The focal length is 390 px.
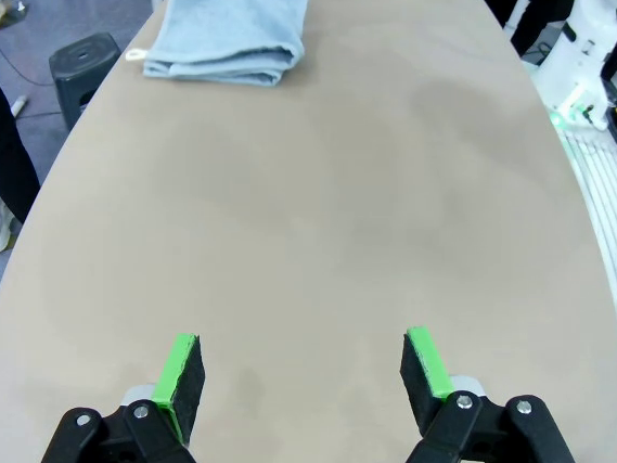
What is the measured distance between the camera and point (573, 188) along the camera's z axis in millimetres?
405

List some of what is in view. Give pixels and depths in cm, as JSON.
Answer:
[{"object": "towel", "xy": [226, 28], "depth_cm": 41.7}]

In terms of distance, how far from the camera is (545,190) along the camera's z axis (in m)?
0.39

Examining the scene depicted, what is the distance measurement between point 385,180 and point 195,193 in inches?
6.92

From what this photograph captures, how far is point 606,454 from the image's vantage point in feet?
0.79

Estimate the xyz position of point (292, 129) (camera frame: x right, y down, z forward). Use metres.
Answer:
(-0.016, -0.103, 0.389)

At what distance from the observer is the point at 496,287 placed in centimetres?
31.9

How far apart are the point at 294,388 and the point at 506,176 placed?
316 millimetres

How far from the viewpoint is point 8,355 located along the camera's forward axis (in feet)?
0.78

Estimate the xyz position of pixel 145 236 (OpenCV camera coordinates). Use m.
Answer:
(-0.135, 0.004, 0.308)

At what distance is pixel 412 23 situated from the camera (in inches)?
21.90

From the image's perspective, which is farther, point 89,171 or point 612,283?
point 612,283

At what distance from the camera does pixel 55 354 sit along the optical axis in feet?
0.81

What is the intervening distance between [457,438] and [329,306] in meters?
0.22

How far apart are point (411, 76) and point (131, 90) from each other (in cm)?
34.4

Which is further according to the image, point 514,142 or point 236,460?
point 514,142

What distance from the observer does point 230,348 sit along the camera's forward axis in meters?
0.27

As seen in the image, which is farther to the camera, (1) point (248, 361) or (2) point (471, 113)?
(2) point (471, 113)
